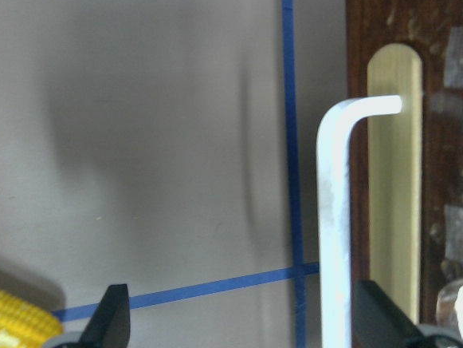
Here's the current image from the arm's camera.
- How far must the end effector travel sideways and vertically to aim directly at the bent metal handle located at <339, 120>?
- Right: 1.9 inches; up: 2.9 inches
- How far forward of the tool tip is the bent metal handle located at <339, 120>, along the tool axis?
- 0.8 inches
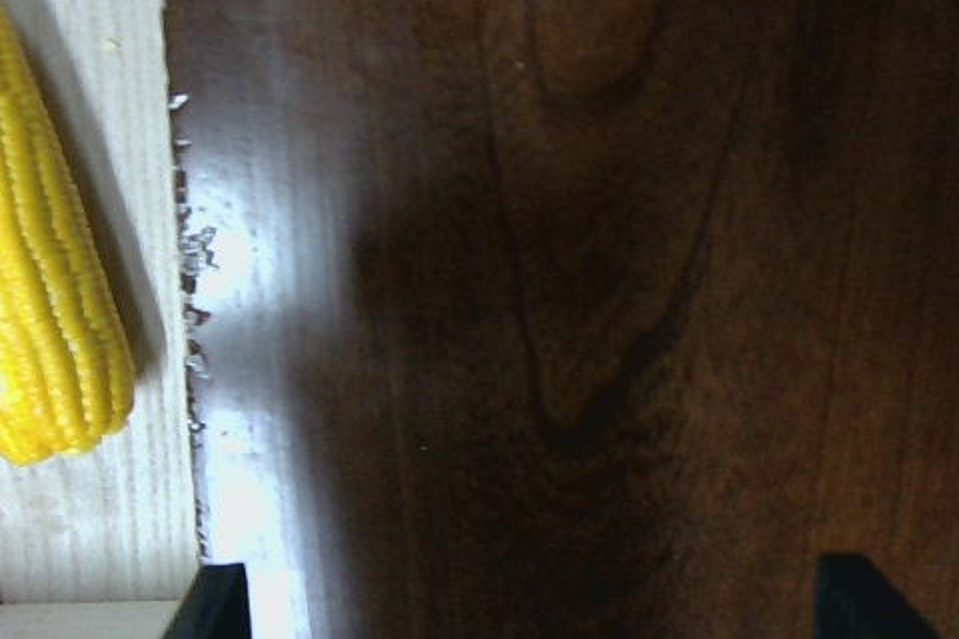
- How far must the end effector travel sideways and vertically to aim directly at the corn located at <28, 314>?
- Left: 4.9 inches; up: 1.2 inches
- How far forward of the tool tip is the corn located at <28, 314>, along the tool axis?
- 3.3 inches
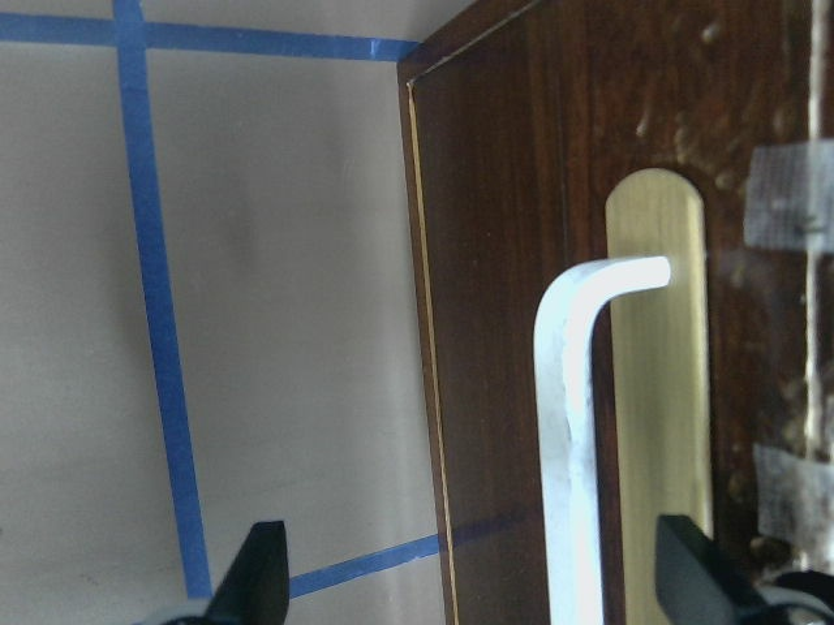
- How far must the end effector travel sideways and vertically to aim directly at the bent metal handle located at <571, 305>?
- Right: 0.8 inches; up: 2.4 inches
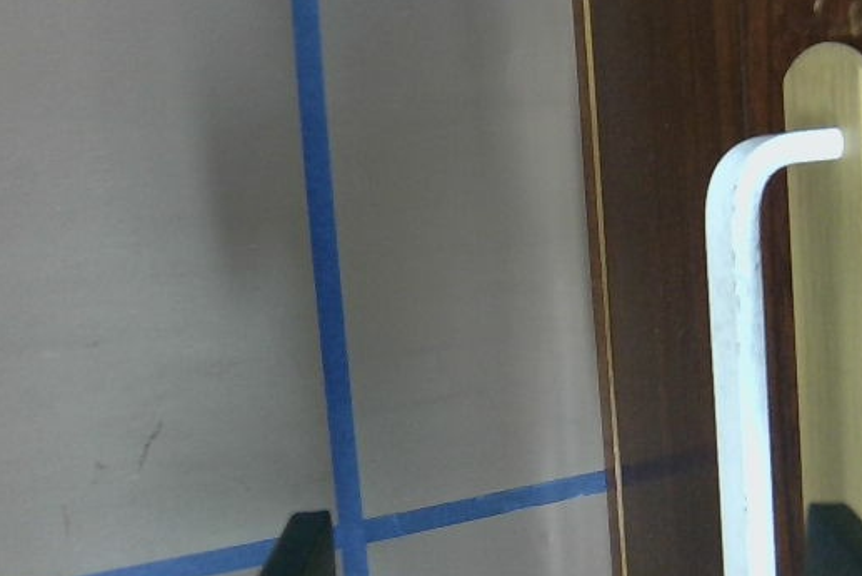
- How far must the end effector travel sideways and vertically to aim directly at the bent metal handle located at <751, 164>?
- Right: 1.8 inches; up: 2.9 inches
